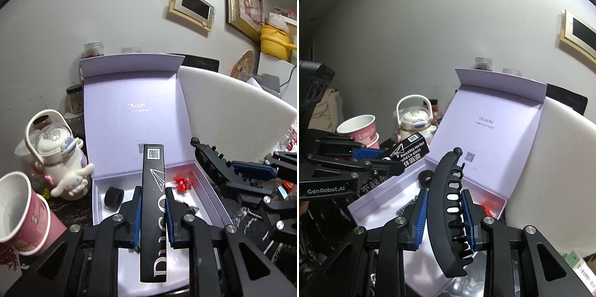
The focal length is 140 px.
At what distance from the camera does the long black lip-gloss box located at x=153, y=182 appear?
~10.8 cm
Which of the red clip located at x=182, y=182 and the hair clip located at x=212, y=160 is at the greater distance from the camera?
the red clip
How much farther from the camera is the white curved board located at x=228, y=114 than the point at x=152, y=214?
~14.4 cm
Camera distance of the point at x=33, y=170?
~21.8 cm
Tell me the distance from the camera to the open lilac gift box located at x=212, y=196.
~24.3 cm
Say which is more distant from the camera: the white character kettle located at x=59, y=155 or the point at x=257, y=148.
the point at x=257, y=148
